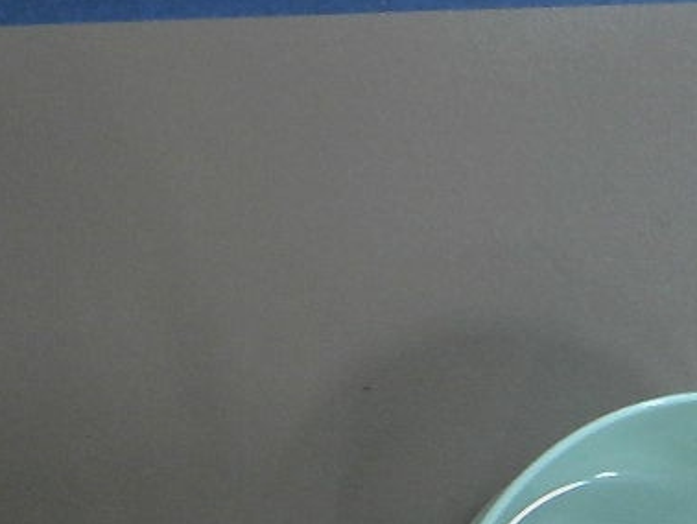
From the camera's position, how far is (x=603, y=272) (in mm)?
217

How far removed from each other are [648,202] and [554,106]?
3.5 centimetres

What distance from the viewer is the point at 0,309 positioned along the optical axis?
0.640 ft

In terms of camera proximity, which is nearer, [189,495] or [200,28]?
[189,495]

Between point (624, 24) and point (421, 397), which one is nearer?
point (421, 397)

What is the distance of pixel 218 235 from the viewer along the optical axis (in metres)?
0.20

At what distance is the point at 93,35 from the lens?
0.688 feet

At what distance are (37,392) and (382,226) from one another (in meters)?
0.09

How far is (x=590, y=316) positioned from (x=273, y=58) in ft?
0.34

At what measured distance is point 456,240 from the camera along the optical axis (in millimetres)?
213

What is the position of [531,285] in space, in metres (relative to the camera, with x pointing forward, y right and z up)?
(0.214, 0.046, -0.006)

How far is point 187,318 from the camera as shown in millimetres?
201

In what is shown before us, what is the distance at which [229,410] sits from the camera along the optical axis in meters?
0.20

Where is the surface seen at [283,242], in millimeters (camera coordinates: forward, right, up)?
(207, -16, 5)

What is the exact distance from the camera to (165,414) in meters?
0.20

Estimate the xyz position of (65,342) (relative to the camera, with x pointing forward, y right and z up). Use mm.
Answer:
(196, -64, -18)

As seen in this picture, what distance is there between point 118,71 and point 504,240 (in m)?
0.10

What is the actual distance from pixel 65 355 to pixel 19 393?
0.01 metres

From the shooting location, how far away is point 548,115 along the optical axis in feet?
0.73

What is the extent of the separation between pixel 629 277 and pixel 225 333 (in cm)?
10.2

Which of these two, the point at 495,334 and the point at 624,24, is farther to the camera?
the point at 624,24
